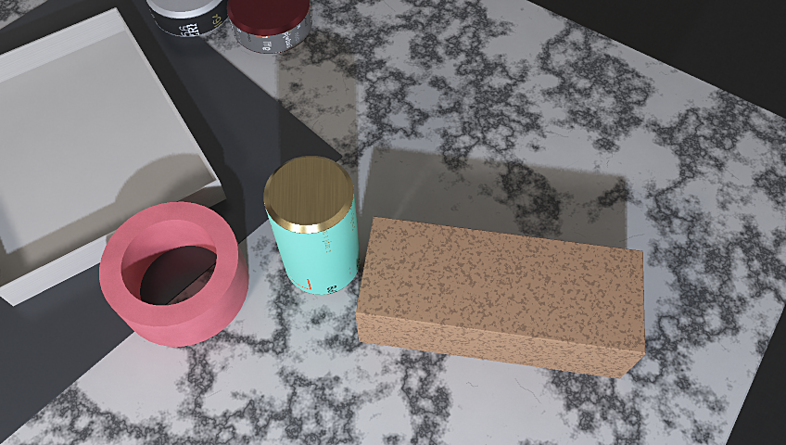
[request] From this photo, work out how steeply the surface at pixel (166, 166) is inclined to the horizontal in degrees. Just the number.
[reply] 0
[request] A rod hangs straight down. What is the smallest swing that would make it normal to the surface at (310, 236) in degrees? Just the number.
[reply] 88
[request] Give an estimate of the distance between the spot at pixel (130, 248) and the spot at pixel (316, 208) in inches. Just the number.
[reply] 7.0
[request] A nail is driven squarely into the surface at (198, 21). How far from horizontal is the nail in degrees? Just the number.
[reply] 0
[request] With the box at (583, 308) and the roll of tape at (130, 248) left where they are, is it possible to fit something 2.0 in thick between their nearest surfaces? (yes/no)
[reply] Yes.
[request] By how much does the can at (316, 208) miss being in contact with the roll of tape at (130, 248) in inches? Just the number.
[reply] 1.3
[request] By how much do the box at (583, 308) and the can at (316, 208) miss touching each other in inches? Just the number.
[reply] 0.4
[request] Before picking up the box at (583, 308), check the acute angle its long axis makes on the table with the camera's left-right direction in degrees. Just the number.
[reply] 8
